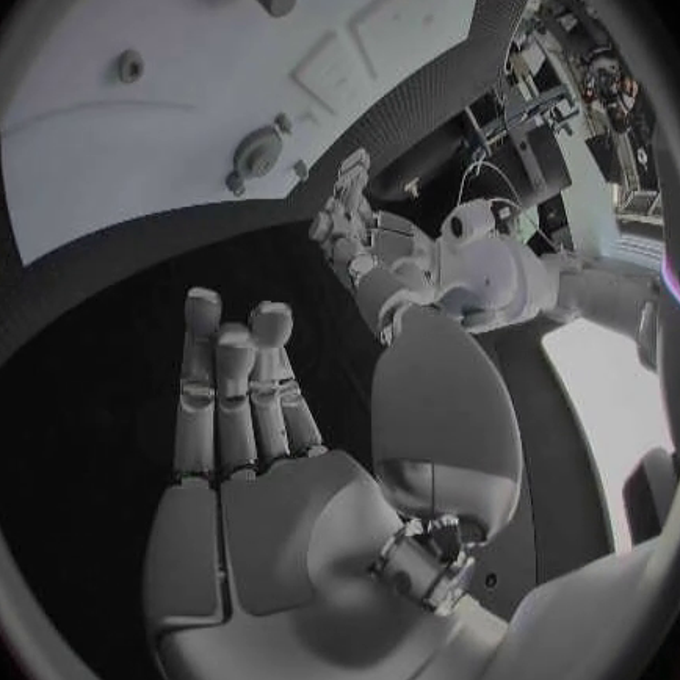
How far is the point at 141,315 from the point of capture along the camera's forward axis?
405 millimetres

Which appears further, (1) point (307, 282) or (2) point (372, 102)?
(1) point (307, 282)

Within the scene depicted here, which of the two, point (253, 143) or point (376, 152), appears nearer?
point (253, 143)

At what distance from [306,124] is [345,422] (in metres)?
0.976

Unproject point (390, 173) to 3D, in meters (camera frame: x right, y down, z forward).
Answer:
(0.343, -0.866, 1.189)

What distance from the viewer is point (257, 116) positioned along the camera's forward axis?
0.490ft

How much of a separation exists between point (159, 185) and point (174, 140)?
4.5 cm

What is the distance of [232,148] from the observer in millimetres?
164

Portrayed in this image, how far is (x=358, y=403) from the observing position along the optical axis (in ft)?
3.772

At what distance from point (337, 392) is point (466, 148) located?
152.2cm

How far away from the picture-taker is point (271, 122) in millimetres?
170

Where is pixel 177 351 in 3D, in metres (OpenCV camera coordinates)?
(-0.447, 0.030, 0.478)

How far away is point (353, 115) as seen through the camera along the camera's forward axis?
242 mm

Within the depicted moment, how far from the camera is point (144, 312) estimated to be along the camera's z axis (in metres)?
0.414

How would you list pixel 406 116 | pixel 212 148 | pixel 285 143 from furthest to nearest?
pixel 406 116
pixel 285 143
pixel 212 148

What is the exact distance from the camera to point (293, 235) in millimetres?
1075

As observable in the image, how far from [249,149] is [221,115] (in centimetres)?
5.2

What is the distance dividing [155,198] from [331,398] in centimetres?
91.9

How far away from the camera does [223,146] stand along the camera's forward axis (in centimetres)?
15.3

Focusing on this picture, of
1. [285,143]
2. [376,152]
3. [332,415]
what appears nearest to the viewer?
[285,143]

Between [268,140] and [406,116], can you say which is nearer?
[268,140]

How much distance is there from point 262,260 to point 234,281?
183 millimetres

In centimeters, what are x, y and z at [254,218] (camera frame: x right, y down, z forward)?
(-16.1, -18.5, 35.3)
